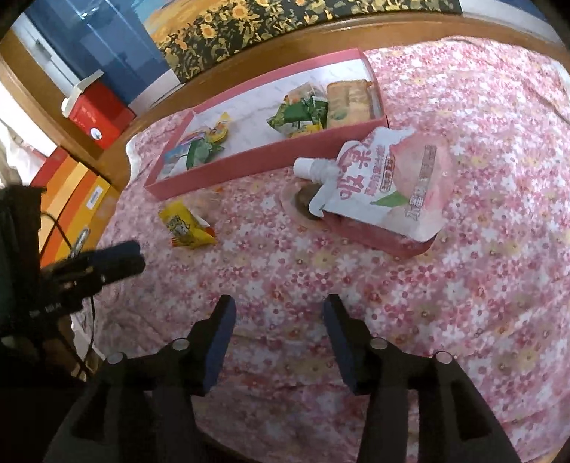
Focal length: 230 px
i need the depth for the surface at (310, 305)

approximately 12 cm

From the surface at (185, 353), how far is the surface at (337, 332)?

approximately 6 cm

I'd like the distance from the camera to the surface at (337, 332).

approximately 9 cm

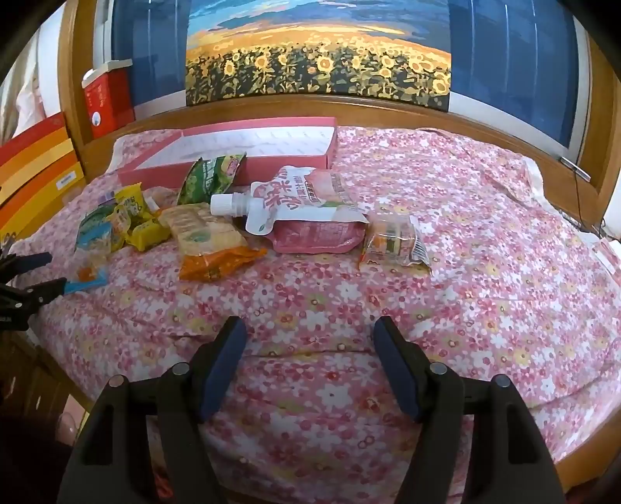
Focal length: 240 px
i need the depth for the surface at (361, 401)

approximately 8 cm

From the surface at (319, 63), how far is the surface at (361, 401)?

approximately 44 cm

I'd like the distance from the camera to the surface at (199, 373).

approximately 7 cm

